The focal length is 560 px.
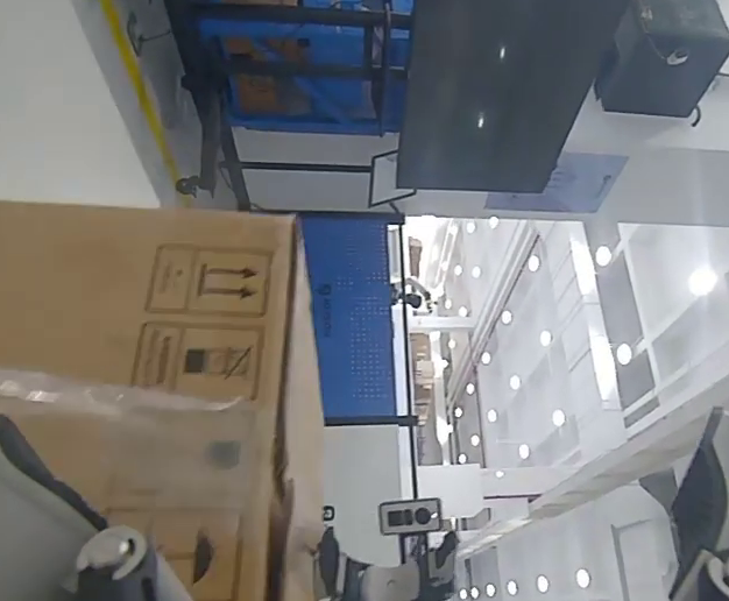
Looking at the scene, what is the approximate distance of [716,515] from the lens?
3.12 inches

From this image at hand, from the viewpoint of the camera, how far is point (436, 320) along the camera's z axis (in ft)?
19.656

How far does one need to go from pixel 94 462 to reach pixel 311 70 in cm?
285.8

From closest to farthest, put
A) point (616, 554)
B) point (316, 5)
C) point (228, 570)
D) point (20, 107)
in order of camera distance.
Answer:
point (228, 570) < point (20, 107) < point (316, 5) < point (616, 554)

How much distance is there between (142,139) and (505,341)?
4730 millimetres

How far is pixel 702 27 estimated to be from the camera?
3.028m

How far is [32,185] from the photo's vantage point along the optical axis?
0.361 metres

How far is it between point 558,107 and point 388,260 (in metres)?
1.610

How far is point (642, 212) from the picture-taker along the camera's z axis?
12.295 ft

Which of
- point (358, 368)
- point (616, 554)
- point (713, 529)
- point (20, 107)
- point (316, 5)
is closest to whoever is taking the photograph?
point (713, 529)

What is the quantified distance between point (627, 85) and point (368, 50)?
1570mm

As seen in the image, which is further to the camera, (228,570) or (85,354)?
(85,354)

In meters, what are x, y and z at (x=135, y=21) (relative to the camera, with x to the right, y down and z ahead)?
(-0.826, -1.007, 2.291)

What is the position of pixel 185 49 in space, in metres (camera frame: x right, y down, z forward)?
(-0.748, -1.052, 2.638)

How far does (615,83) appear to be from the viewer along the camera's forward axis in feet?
10.297

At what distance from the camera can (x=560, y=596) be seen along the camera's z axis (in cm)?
586.6

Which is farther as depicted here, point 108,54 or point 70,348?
point 108,54

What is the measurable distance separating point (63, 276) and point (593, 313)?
18.705 ft

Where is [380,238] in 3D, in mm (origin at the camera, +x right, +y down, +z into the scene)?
(113, -418, 3951)

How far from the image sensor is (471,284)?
235.92 inches

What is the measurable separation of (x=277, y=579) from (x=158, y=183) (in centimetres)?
250.0

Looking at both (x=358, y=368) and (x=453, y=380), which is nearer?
(x=358, y=368)

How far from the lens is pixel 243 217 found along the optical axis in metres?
0.272
